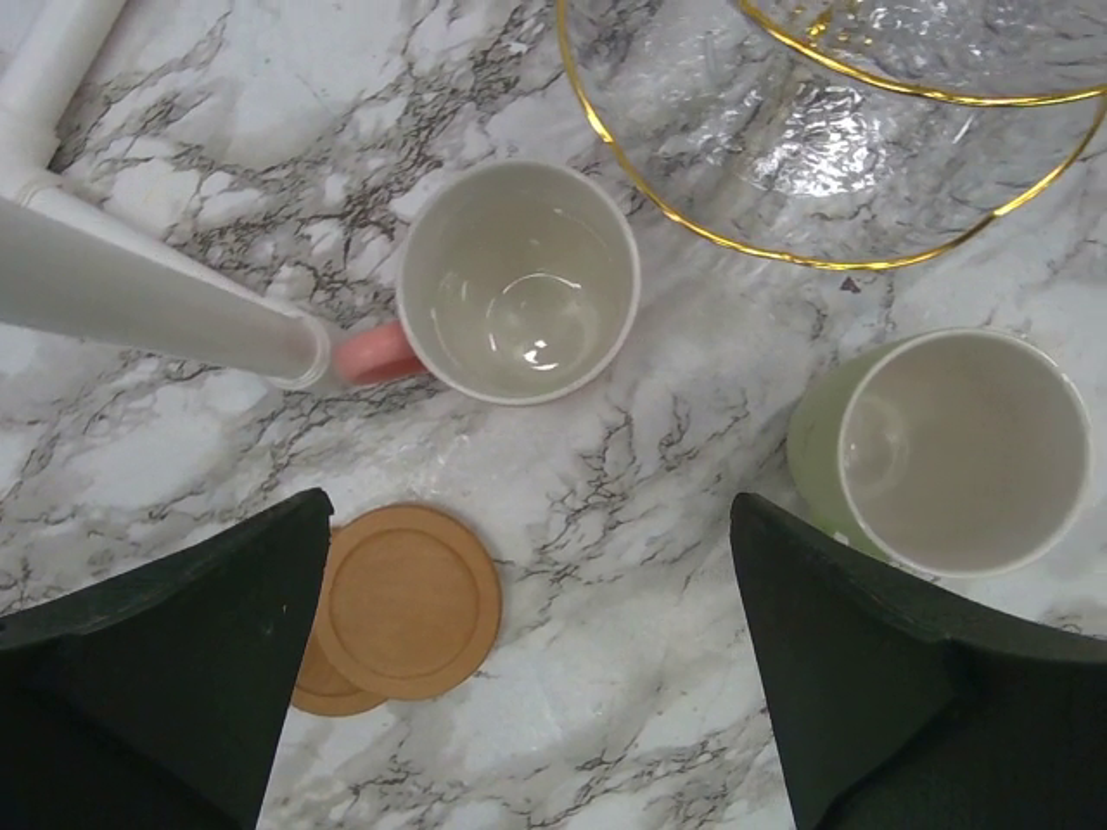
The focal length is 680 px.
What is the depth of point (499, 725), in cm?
32.5
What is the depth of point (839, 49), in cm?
31.8
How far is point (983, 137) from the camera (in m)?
0.314
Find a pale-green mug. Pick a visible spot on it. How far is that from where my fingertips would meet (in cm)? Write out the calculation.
Where the fingertips would meet: pixel (528, 509), depth: about 14.9 cm
Pale-green mug: pixel (940, 450), depth: about 28.9 cm
Ahead = object depth - fingertip depth = 28.9 - 14.9 = 14.0 cm
Right of the fingertips: about 17.0 cm
Down from the fingertips: about -0.7 cm
Straight-line distance = sqrt(ahead^2 + right^2 + down^2) = sqrt(14.0^2 + 17.0^2 + (-0.7)^2) = 22.0 cm
